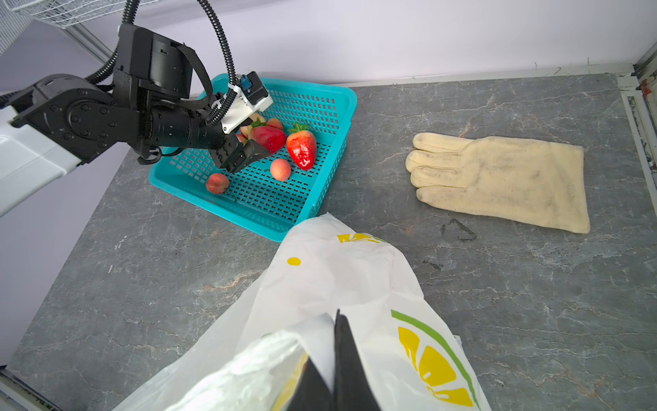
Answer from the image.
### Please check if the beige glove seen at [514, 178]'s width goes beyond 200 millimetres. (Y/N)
N

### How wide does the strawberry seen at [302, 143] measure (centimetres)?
5.8

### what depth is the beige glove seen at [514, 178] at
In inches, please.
14.0

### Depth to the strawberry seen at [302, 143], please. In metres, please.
0.444

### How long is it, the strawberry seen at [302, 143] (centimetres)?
8.4

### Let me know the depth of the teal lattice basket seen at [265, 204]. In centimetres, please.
46.8

